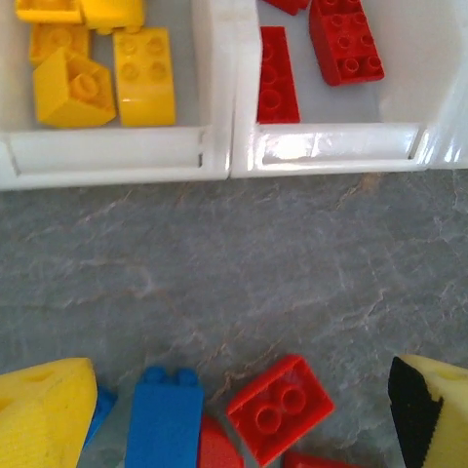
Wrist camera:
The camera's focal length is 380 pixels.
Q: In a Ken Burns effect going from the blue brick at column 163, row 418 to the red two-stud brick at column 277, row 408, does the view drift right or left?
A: right
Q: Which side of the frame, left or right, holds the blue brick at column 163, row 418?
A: left
